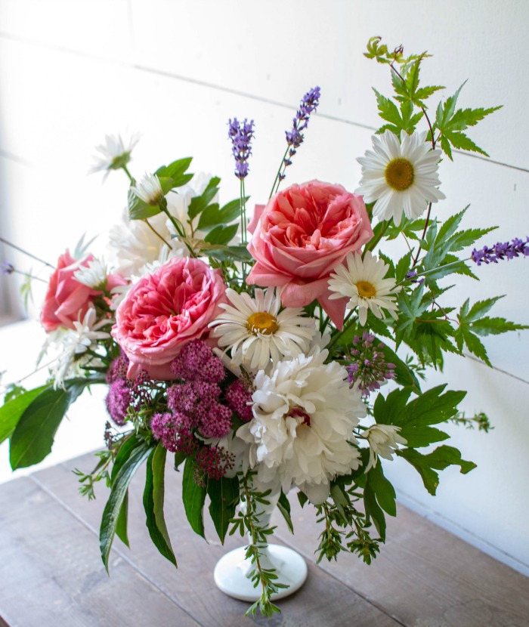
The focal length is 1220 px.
Q1. Judge whether the lavender sprig at pixel (297,132) lies more than 230 cm away from the camera. Yes or no?
A1. no

Q2. Could you estimate how far the vase pedestal foot is from the camera (cm)? Use a full sentence.
A2. In camera coordinates, the vase pedestal foot has a depth of 119.6 cm.

Q3. Let me know the depth of the green leaf at pixel (119,499). Give it in cm. Use a full sentence.
A3. In camera coordinates, the green leaf at pixel (119,499) has a depth of 106.0 cm.

Q4. i need the depth for the surface at (284,16)
Give it in cm. Use a full sentence.
A4. The camera is separated from the surface at (284,16) by 135.3 cm.

Q5. I want the one farther from the camera, the surface at (226,76) or the pink peony-like rose at pixel (307,242). Use a full sentence.
A5. For the surface at (226,76) versus the pink peony-like rose at pixel (307,242), the deeper object is the surface at (226,76).

Q6. what's the real distance the surface at (232,452) to the lavender sprig at pixel (297,132)
Give it in cm. Use a full sentence.
A6. A straight line from the surface at (232,452) to the lavender sprig at pixel (297,132) would be 27.4 cm long.

